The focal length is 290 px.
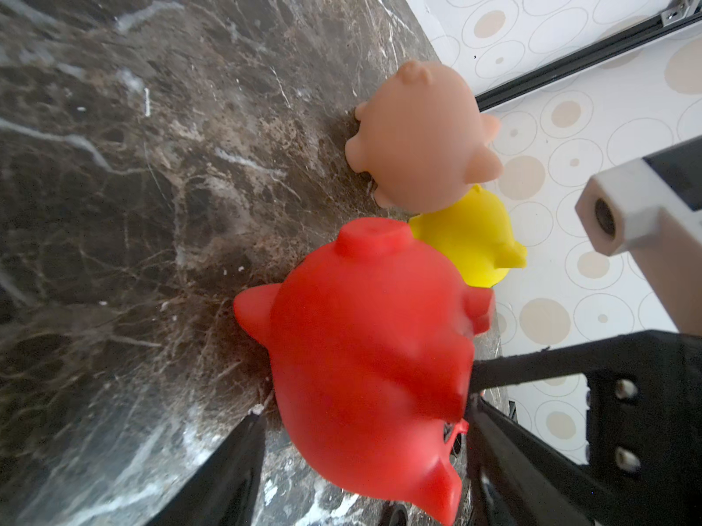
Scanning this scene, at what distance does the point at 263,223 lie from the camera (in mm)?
175

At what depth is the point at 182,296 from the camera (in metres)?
0.134

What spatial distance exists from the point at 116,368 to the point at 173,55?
135 millimetres

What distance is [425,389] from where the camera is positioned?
0.316 feet

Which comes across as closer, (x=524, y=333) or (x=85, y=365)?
(x=85, y=365)

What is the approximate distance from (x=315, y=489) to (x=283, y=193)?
6.77 inches

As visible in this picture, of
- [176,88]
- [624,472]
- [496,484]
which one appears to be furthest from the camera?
[176,88]

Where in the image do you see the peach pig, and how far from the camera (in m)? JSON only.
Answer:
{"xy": [420, 136], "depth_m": 0.218}

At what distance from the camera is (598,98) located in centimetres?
64.0

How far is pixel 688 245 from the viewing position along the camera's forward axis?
10.6cm

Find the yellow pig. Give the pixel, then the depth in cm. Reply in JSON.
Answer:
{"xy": [461, 237], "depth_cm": 29.9}

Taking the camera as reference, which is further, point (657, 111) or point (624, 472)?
point (657, 111)

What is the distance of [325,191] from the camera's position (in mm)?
226

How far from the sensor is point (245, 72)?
0.593 feet

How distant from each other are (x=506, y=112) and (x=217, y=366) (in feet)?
2.861

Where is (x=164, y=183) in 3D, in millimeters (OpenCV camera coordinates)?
(-82, -33, 135)

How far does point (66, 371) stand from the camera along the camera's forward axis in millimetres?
102

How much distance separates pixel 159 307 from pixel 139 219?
3.5 centimetres

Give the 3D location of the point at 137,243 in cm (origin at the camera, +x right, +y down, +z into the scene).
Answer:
(-8.6, -0.8, 12.4)
